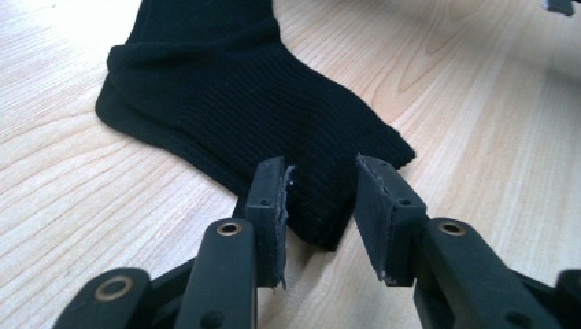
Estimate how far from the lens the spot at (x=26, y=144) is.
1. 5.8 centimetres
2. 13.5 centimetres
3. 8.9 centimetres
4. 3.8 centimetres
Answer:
2. 13.5 centimetres
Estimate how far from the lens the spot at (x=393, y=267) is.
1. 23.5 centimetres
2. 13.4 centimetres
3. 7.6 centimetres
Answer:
3. 7.6 centimetres
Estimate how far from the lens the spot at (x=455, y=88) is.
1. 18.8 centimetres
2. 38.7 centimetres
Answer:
1. 18.8 centimetres
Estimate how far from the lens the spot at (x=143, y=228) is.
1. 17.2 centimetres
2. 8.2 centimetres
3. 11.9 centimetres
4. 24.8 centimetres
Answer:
3. 11.9 centimetres
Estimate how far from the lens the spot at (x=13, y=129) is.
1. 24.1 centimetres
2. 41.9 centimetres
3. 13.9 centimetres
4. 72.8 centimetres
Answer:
3. 13.9 centimetres
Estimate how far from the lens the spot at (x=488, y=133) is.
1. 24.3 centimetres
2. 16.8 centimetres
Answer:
2. 16.8 centimetres
